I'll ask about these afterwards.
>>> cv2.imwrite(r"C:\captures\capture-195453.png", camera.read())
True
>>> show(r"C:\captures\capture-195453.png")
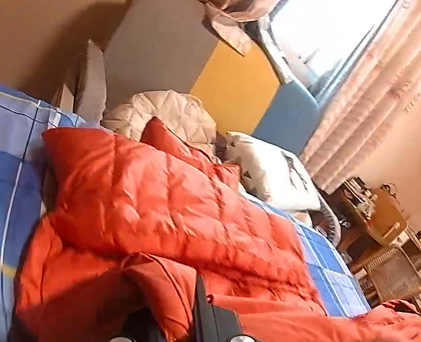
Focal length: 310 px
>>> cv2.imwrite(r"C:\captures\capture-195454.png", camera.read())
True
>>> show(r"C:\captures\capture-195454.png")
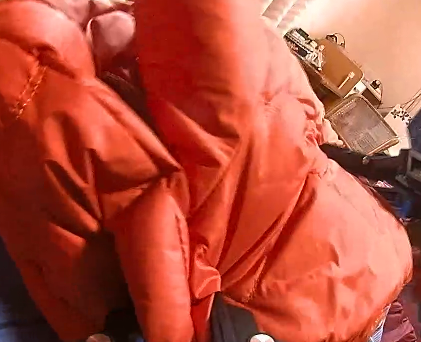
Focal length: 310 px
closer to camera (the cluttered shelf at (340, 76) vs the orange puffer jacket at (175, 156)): The orange puffer jacket.
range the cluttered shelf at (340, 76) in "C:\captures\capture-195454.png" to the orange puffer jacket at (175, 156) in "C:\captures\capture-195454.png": 2.42 metres.
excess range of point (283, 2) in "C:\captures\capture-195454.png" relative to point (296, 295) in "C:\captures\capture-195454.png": 1.48 metres.
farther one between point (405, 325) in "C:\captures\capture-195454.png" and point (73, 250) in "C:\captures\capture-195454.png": Point (405, 325) in "C:\captures\capture-195454.png".
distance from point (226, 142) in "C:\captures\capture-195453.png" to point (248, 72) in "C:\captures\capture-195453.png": 0.36 metres.
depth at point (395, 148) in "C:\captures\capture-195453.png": 2.26 metres.
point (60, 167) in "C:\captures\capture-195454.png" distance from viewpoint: 0.07 metres.
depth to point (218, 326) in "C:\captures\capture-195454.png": 0.08 metres.
